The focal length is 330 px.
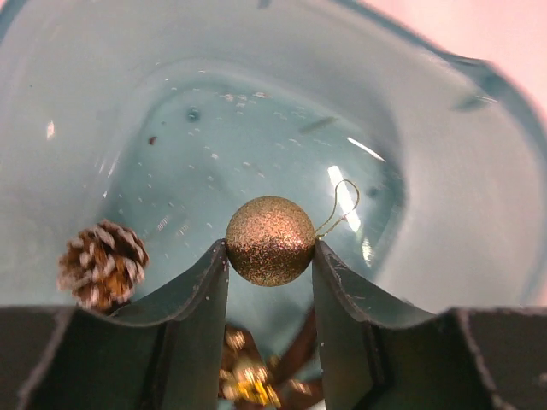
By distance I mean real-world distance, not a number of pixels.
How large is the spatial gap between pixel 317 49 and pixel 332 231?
11.4 centimetres

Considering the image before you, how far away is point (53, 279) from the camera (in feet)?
0.61

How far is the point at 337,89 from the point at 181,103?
0.298 feet

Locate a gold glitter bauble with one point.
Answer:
(270, 237)

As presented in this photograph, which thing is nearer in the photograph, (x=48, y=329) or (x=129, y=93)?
(x=48, y=329)

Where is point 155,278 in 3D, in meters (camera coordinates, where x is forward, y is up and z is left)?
(0.212, -0.045, 0.077)

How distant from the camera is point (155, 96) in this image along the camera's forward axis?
0.615 feet

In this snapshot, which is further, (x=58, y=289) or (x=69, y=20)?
(x=58, y=289)

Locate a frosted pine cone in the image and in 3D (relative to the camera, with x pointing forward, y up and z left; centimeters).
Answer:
[102,263], at (16.9, -2.9, 8.8)

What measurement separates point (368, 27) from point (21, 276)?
0.727 ft

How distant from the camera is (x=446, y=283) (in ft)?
0.83

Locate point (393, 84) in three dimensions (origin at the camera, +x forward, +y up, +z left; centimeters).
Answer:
(19.7, 7.3, -6.9)

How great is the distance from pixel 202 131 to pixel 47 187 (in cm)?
8.7

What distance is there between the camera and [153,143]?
0.642 feet

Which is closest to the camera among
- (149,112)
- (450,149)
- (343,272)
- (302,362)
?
(343,272)

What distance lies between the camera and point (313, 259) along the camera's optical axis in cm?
14.1

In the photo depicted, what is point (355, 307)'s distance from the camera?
0.08 metres

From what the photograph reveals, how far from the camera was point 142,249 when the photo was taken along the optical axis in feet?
0.60

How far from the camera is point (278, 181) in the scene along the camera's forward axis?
21.4 centimetres
